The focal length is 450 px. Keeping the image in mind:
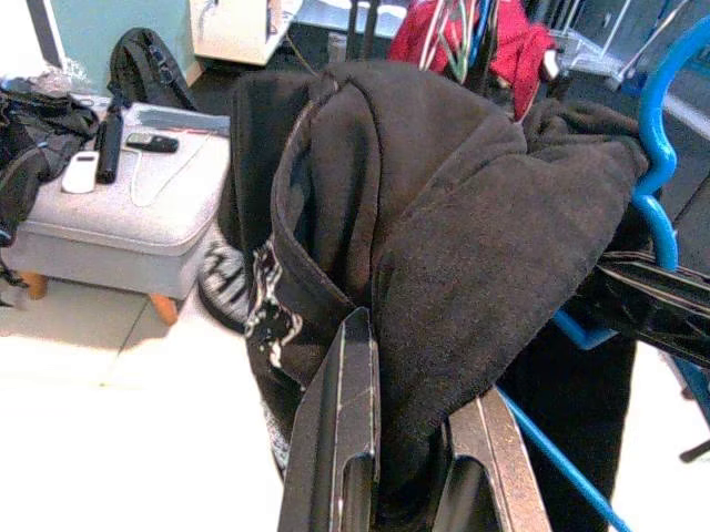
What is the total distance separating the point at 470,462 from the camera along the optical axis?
66 millimetres

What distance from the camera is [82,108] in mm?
933

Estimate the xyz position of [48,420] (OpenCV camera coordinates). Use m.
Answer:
(-0.598, 0.302, 0.862)

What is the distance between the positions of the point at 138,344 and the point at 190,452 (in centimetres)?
29.4

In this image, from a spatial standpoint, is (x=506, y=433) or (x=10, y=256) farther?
(x=10, y=256)

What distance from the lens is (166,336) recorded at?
1041 mm

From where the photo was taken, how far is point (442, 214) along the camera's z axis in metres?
0.092

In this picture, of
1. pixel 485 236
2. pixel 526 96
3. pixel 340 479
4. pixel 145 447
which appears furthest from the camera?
pixel 526 96

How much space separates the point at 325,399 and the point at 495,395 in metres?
0.027

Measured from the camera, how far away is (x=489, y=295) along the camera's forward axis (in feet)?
0.256

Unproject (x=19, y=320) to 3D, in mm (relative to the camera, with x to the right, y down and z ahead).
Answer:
(-767, 130, 1013)

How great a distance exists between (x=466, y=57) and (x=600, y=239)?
75.3 centimetres

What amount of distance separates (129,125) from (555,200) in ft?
3.744

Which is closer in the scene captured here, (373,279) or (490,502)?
(490,502)

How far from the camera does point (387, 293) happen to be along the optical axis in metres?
0.083

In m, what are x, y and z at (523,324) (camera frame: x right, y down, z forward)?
(0.028, 0.010, 0.076)

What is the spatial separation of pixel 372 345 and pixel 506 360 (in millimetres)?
22

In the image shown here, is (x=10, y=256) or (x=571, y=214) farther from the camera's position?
(x=10, y=256)

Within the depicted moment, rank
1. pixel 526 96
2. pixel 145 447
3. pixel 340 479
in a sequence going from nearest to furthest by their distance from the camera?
1. pixel 340 479
2. pixel 145 447
3. pixel 526 96

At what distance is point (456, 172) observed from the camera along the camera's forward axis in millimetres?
108

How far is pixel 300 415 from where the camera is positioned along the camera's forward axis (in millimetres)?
72

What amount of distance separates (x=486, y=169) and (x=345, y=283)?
43mm

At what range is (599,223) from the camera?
10.1cm
